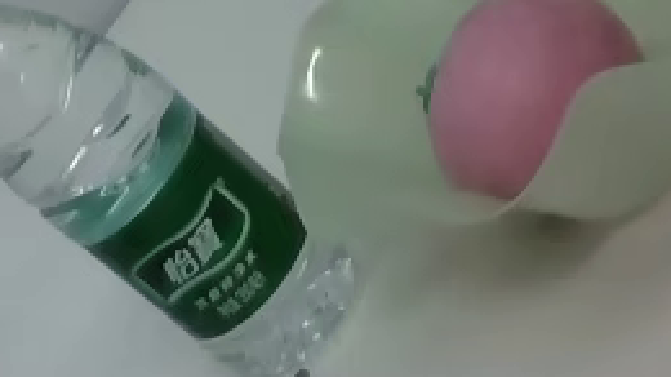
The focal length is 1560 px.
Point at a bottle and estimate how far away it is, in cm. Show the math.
Location: (86, 130)
Edges: (59, 226), (176, 91)
Size in the image = sqrt((176 - 59)^2 + (226 - 91)^2) = 179 px
Actual size: about 5.7 cm
Depth = focal length * actual size / size in the image = 1560 * 5.7 / 179 = 49.7 cm
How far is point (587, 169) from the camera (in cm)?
40.3
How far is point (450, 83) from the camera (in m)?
0.453
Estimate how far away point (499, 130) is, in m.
0.436
